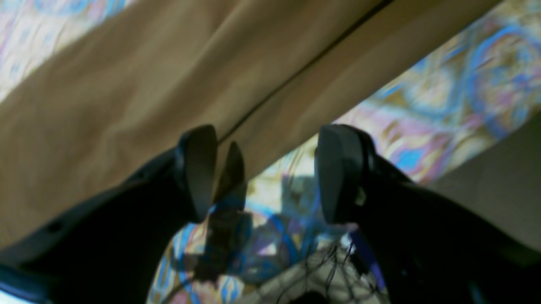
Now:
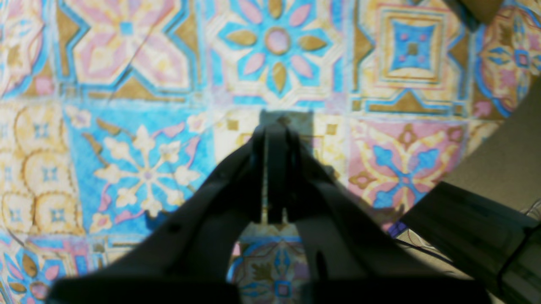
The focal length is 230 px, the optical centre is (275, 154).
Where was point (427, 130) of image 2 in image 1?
[413, 130]
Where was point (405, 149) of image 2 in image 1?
[389, 143]
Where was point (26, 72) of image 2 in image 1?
out of view
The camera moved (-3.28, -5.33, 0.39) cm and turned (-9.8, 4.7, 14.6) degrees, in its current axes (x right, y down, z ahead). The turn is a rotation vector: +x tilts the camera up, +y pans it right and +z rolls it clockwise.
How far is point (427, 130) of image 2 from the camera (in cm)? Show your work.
In image 1: (413, 130)
Lens distortion: small
Without the rotation = (413, 130) rotated by (9.8, -4.7, -14.6) degrees = (379, 59)
Disparity in y = 59 - 130 = -71 px
Pixels from centre = 59 - 154 = -95 px
Depth = (focal length * move down - pixels from centre * move ahead) / disparity = (230 * (-5.33) - (-95) * 0.39) / (-71) = (-1225.9 - (-37.05)) / (-71) = -1188.85 / (-71) = 16.7 cm
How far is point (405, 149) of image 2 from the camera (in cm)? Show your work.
In image 1: (389, 143)
Lens distortion: small
Without the rotation = (389, 143) rotated by (9.8, -4.7, -14.6) degrees = (359, 78)
Disparity in y = 78 - 149 = -71 px
Pixels from centre = 78 - 154 = -76 px
Depth = (focal length * move down - pixels from centre * move ahead) / disparity = (230 * (-5.33) - (-76) * 0.39) / (-71) = (-1225.9 - (-29.64)) / (-71) = -1196.26 / (-71) = 16.8 cm
